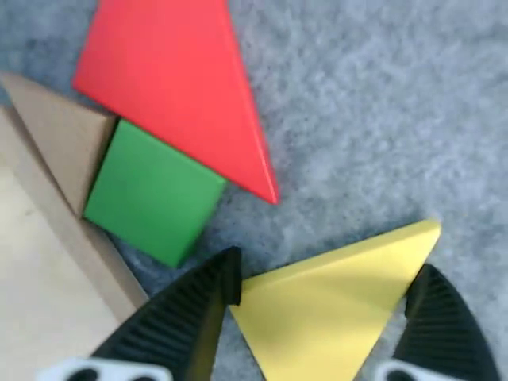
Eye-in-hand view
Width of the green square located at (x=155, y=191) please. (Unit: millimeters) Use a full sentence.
In reality, the green square located at (x=155, y=191) is 35 mm wide.
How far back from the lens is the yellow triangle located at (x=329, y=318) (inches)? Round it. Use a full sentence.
The range from the camera to the yellow triangle located at (x=329, y=318) is 4 in.
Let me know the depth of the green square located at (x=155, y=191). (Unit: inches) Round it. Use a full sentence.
The distance from the camera to the green square located at (x=155, y=191) is 4 in.
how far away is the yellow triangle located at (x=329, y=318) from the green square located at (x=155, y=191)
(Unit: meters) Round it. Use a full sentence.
The Euclidean distance from the green square located at (x=155, y=191) to the yellow triangle located at (x=329, y=318) measures 0.07 m.
